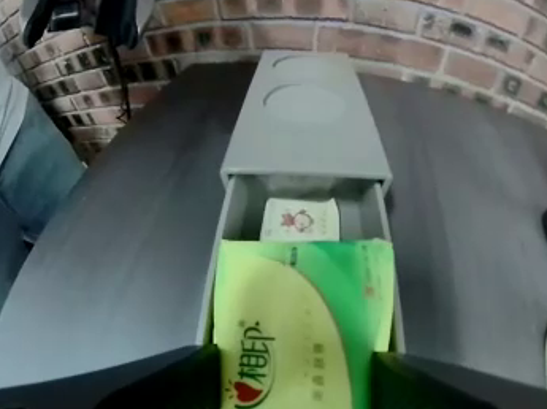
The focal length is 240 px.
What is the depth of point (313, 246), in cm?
10.8
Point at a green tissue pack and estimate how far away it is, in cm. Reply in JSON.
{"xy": [297, 370], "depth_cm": 9.3}
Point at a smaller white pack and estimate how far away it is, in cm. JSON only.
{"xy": [300, 221], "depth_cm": 18.7}
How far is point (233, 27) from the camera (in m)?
0.37
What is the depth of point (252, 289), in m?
0.10
